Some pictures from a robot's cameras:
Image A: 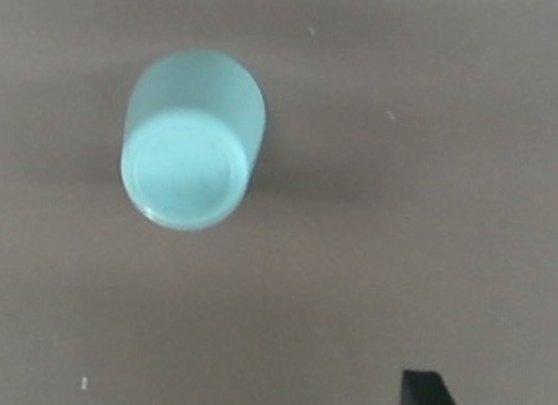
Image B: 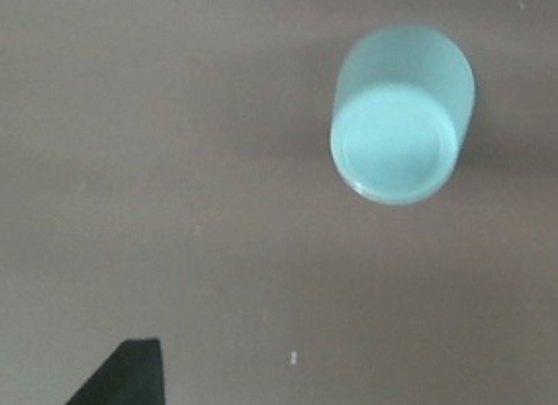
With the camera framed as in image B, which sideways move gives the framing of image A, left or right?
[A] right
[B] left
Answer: A
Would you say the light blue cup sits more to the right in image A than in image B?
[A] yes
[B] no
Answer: B
